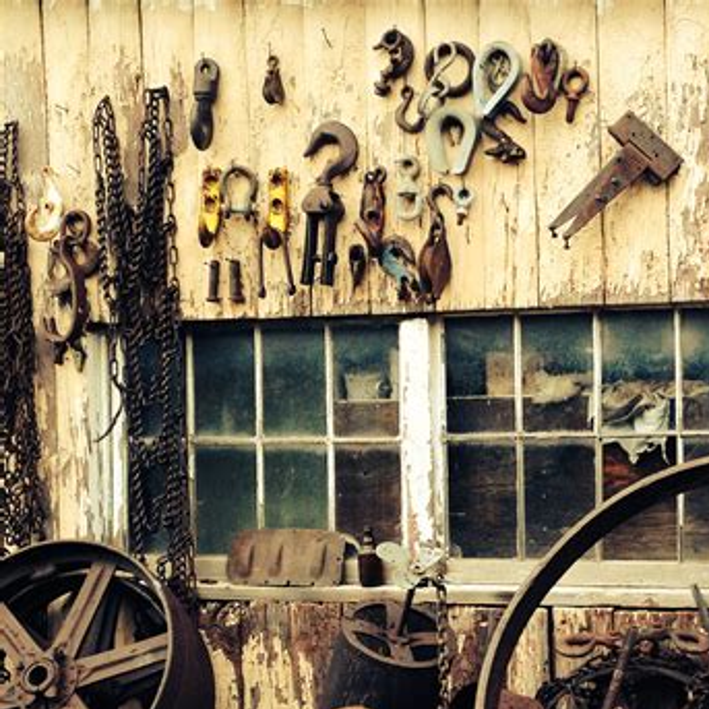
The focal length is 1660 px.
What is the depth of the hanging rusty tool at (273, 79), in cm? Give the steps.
Opposite edges: (273, 53), (273, 105)
Physical size across the line of sight: about 20.9 cm
Size in the image = 105 - 53 = 52 px
Depth = focal length * physical size / size in the image = 1660 * 20.9 / 52 = 667.2 cm
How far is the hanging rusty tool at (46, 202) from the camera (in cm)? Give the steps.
Opposite edges: (51, 171), (34, 240)
Physical size across the line of sight: about 30.2 cm
Size in the image = sqrt((51 - 34)^2 + (240 - 171)^2) = 71 px
Depth = focal length * physical size / size in the image = 1660 * 30.2 / 71 = 706.1 cm
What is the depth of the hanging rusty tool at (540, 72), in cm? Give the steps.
Opposite edges: (543, 40), (539, 114)
Physical size across the line of sight: about 28.5 cm
Size in the image = sqrt((543 - 539)^2 + (114 - 40)^2) = 74 px
Depth = focal length * physical size / size in the image = 1660 * 28.5 / 74 = 639.3 cm
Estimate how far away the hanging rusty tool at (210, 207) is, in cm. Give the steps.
Opposite edges: (214, 168), (209, 247)
Physical size across the line of sight: about 32.1 cm
Size in the image = sqrt((214 - 209)^2 + (247 - 168)^2) = 79 px
Depth = focal length * physical size / size in the image = 1660 * 32.1 / 79 = 674.5 cm
